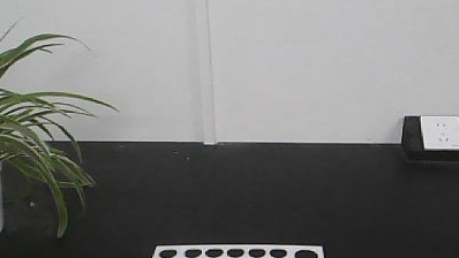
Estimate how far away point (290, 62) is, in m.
1.18
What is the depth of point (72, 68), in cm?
119.6
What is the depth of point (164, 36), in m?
1.16
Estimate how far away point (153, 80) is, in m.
1.20
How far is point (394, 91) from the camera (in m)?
1.20
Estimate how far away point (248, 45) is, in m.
1.17
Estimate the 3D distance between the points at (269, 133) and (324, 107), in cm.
13.5
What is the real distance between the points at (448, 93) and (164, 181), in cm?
61.4
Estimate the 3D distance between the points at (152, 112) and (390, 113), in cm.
51.2
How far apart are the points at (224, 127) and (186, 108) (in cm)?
9.1
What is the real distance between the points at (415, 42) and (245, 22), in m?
0.35
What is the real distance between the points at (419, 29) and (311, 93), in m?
0.25
